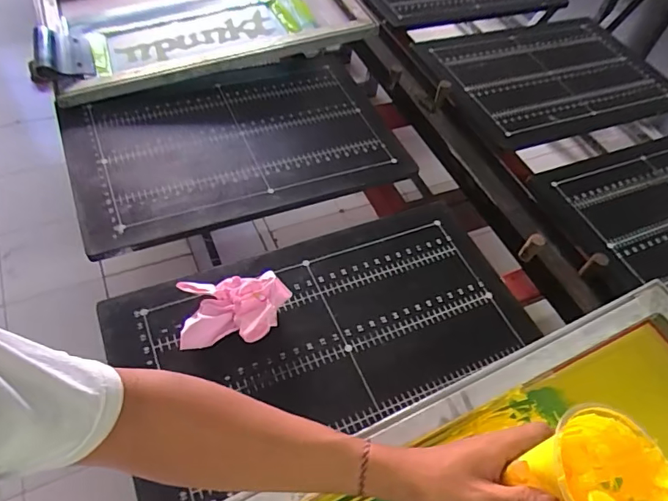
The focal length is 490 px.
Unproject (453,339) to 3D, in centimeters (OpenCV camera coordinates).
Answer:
(17.6, 13.1, 70.9)

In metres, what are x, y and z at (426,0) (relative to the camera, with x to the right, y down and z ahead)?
(0.231, -0.625, 1.226)

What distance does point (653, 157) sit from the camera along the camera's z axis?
3.139 ft

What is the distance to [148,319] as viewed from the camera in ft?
2.27

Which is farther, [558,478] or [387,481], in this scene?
[387,481]

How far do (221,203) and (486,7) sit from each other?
856 millimetres

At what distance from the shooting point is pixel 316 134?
0.95 meters

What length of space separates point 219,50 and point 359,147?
37.7cm

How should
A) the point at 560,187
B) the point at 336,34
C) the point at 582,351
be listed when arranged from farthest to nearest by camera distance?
1. the point at 336,34
2. the point at 560,187
3. the point at 582,351

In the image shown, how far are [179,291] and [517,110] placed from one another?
2.536 feet

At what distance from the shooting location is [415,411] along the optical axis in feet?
1.74

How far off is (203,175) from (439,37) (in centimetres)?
71.6

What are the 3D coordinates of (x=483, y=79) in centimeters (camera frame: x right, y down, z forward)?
(34.3, -39.1, 111.6)

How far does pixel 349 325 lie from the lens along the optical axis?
2.333 ft

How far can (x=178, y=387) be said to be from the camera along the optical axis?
39.6 cm

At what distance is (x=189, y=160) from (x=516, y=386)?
664mm

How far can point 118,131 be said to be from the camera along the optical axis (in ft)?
3.06

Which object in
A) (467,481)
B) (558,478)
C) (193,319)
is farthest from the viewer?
(193,319)

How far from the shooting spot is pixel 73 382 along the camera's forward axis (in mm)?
334

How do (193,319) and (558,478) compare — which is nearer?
(558,478)

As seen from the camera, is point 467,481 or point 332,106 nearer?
point 467,481

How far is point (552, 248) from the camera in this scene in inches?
32.04

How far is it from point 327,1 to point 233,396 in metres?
1.19
